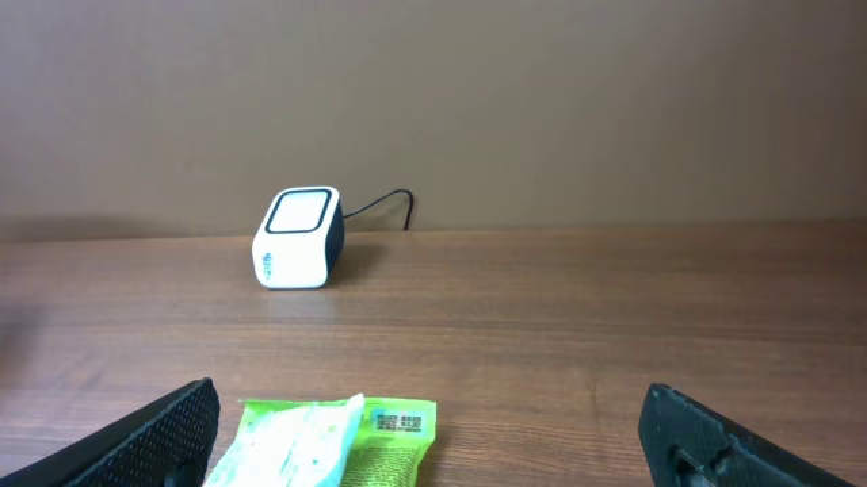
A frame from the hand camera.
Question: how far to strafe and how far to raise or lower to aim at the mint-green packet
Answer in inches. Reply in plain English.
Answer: The in-plane displacement between the gripper axis and the mint-green packet amounts to 0.9in left and 6.7in down.

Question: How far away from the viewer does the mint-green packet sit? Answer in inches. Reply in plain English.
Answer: The depth at the mint-green packet is 11.6in.

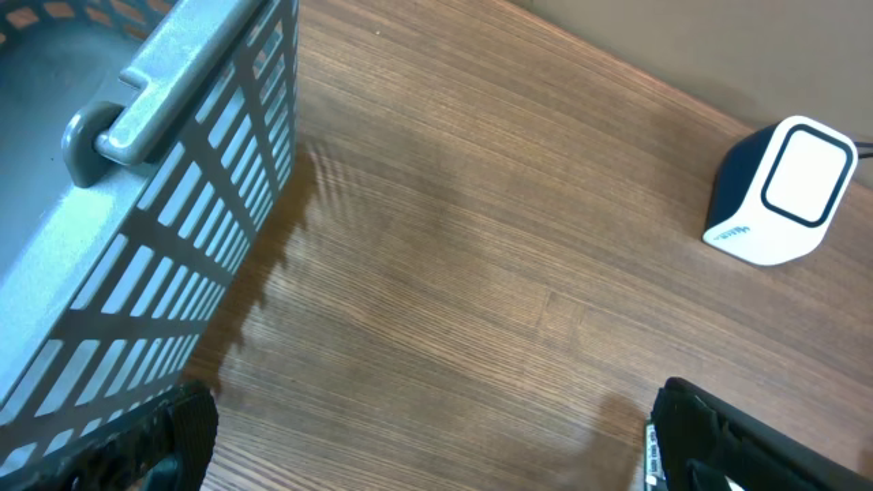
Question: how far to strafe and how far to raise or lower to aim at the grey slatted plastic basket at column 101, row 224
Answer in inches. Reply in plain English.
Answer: The in-plane displacement between the gripper axis and the grey slatted plastic basket amounts to 3.2in left and 1.2in up.

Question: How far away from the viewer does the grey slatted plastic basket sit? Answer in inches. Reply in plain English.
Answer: The depth at the grey slatted plastic basket is 4.2in.

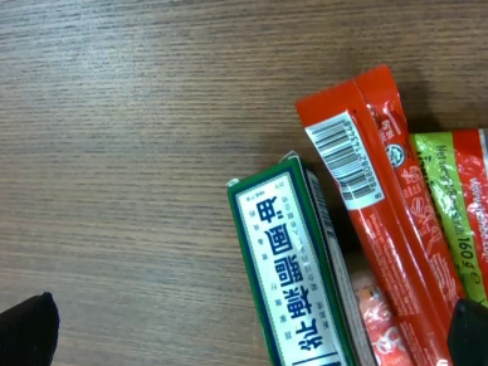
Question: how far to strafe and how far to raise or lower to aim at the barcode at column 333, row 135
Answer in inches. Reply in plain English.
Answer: The in-plane displacement between the gripper axis and the barcode at column 333, row 135 amounts to 1.1in right and 0.9in up.

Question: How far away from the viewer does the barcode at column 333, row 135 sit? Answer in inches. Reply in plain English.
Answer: The depth at the barcode at column 333, row 135 is 5.6in.

